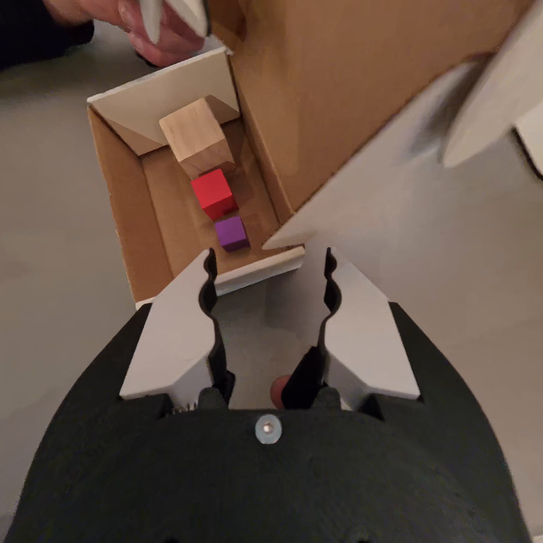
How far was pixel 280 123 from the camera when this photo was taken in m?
0.13

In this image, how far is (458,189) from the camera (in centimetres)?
18.3

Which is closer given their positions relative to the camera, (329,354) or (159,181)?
(329,354)

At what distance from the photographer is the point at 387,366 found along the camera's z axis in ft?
0.22

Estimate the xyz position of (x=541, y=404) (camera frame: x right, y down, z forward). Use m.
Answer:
(0.183, 0.090, 0.154)

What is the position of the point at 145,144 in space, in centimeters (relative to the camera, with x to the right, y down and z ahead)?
(-11.1, -11.1, 20.0)

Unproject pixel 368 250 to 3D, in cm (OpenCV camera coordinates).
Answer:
(7.7, -1.7, 18.1)

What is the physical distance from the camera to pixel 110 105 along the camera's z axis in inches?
6.46

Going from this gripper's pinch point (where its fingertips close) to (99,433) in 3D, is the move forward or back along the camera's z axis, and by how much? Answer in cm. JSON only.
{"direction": "back", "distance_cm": 10.1}

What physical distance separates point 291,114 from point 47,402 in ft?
0.91

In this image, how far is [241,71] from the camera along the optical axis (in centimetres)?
15.5

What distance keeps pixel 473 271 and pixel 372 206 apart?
3.50 inches

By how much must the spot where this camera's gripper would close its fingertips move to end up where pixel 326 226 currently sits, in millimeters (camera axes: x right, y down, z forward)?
(44, -22, 35)

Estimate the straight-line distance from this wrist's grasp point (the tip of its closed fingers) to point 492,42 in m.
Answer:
0.12

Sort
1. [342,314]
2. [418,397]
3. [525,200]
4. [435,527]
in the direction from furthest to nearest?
[525,200], [342,314], [418,397], [435,527]

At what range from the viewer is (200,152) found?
0.545 feet

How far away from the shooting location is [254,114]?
6.07 inches

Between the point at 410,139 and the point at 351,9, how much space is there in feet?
0.17

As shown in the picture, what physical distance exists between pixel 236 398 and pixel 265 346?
43mm

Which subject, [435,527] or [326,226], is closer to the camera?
[435,527]

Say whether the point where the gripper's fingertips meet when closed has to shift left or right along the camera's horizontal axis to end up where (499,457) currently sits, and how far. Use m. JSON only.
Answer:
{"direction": "right", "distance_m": 0.049}

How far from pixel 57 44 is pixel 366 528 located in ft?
1.30

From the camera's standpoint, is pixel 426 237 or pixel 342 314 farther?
pixel 426 237

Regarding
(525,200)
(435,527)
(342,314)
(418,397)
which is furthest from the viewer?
(525,200)

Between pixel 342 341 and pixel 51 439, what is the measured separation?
7.7cm

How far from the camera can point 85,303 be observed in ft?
0.64

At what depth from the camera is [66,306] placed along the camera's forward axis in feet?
0.64
